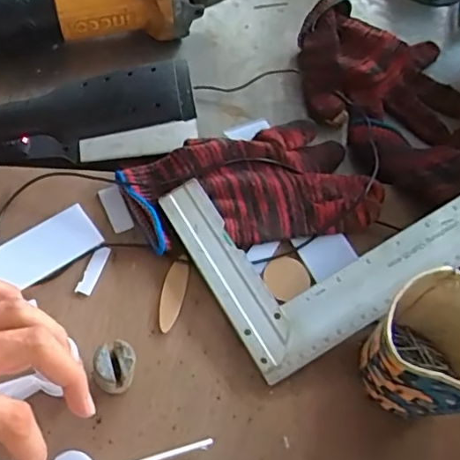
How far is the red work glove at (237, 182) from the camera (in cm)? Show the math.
Edge pixels: (132, 215), (376, 180)
Actual size ~ 19.6 cm
Size in pixels = sqrt((376 - 132)**2 + (215 - 180)**2) = 246 px
Focal length ~ 540 px
Depth = focal length * actual size / size in pixels = 540 * 19.6 / 246 = 43.0 cm
